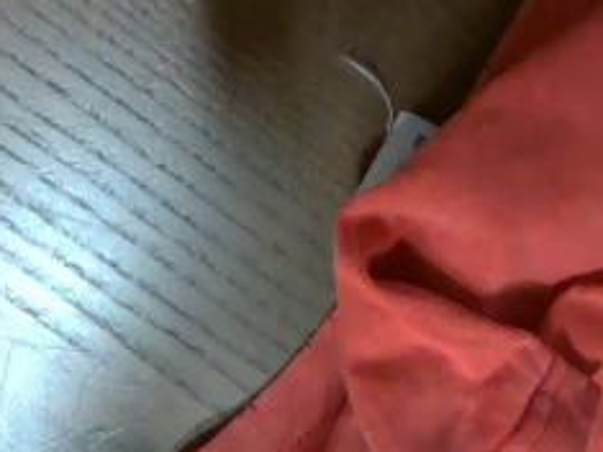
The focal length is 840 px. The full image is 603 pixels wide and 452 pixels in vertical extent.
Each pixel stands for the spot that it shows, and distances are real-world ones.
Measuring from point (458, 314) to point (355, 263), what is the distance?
2.4cm

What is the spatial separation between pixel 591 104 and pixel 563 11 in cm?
2.4

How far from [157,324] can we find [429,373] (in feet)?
0.216

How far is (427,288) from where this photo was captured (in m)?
0.178

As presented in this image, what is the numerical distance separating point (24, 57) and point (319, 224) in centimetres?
7.2

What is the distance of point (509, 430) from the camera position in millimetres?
177

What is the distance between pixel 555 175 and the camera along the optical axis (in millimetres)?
168

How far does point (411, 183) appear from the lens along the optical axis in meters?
0.170

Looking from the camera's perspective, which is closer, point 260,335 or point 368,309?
point 368,309

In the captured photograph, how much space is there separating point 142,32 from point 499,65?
7.5 cm

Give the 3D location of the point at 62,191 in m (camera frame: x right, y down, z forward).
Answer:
(-0.053, -0.007, 0.188)

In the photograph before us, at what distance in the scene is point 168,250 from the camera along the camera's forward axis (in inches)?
7.60

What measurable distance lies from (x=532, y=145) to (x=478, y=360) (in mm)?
46

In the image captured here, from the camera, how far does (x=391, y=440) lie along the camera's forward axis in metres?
0.180

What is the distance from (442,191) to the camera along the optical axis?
0.557ft

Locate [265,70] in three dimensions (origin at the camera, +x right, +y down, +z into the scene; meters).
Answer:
(-0.007, -0.032, 0.181)

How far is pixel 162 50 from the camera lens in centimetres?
17.9

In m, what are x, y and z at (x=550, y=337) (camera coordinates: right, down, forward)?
(0.055, 0.025, 0.182)

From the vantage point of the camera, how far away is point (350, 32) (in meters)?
0.180
